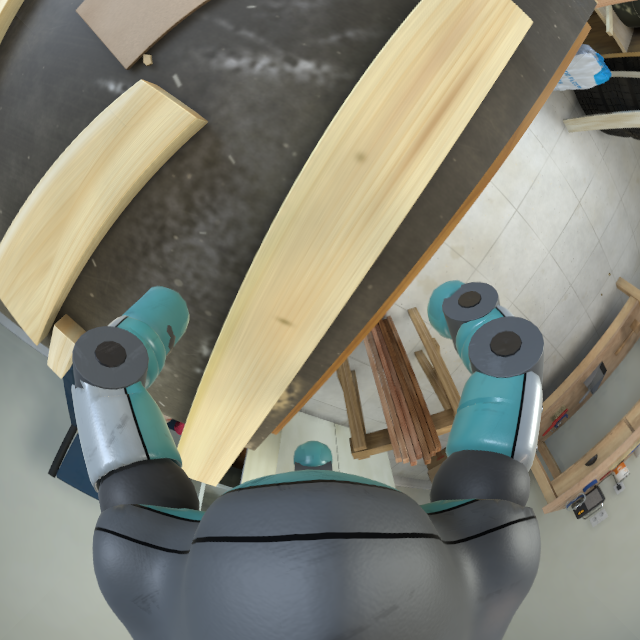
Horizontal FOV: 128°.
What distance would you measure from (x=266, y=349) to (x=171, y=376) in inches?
3.81

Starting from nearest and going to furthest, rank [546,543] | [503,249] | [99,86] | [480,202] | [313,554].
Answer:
[313,554], [99,86], [480,202], [503,249], [546,543]

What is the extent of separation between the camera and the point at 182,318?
0.097 m

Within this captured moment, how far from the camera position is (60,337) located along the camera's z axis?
0.526 feet

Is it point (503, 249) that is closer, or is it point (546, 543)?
point (503, 249)

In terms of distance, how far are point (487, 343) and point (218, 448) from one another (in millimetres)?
238

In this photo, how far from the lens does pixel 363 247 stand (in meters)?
0.141

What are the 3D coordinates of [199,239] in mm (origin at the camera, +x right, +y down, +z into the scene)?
(-70, -47, 151)

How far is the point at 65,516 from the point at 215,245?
1612 mm

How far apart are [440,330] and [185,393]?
0.203m

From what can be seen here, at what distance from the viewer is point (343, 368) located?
116.8 cm

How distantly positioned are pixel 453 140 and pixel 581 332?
228.2 centimetres

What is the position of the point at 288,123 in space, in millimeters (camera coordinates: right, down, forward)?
(-16, -100, 121)

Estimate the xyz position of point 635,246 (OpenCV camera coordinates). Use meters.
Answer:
(2.275, -0.530, 1.096)

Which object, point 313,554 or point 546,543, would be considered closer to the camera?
point 313,554

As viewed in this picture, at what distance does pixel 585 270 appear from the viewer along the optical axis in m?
1.202

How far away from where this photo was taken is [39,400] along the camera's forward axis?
40.82 inches

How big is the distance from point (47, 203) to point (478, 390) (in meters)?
0.232

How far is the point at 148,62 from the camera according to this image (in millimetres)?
90

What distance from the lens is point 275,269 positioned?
145mm

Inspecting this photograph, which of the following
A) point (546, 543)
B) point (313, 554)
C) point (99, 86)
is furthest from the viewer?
point (546, 543)

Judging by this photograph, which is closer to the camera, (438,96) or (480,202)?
(438,96)

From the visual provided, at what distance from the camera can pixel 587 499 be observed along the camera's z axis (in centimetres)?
109.6
